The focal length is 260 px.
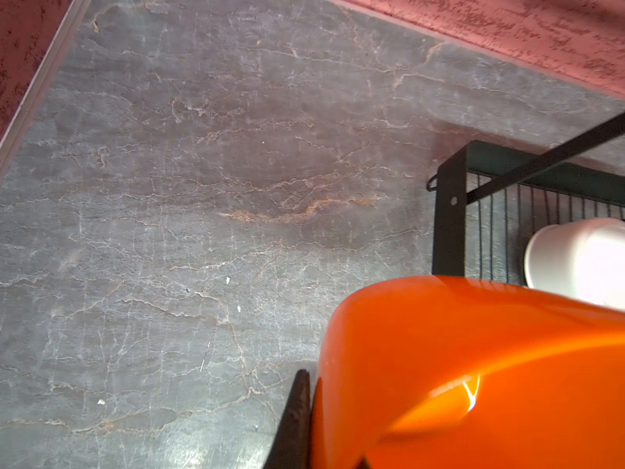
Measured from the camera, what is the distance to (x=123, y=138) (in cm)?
28.4

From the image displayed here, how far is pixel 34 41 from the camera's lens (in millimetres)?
322

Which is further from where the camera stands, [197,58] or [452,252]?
[197,58]

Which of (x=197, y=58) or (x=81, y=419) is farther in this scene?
(x=197, y=58)

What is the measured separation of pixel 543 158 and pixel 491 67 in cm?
27.7

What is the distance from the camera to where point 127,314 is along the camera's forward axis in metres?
0.252

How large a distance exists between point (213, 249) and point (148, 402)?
0.461 ft

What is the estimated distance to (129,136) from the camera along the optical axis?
0.934ft

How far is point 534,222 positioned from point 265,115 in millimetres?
339

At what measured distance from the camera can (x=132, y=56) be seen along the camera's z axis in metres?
0.302

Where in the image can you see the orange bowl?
(512, 366)

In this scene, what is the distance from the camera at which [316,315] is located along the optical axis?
0.274 metres

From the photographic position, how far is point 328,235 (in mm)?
292

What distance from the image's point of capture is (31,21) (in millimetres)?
316

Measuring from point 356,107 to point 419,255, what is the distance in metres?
0.186

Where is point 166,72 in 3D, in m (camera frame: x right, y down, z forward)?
(-0.168, -0.175, 0.304)

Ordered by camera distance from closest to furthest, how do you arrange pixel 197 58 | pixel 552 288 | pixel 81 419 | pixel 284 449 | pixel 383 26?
pixel 284 449 → pixel 81 419 → pixel 552 288 → pixel 197 58 → pixel 383 26

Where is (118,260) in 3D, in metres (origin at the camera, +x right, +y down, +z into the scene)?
(-0.189, 0.024, 0.260)
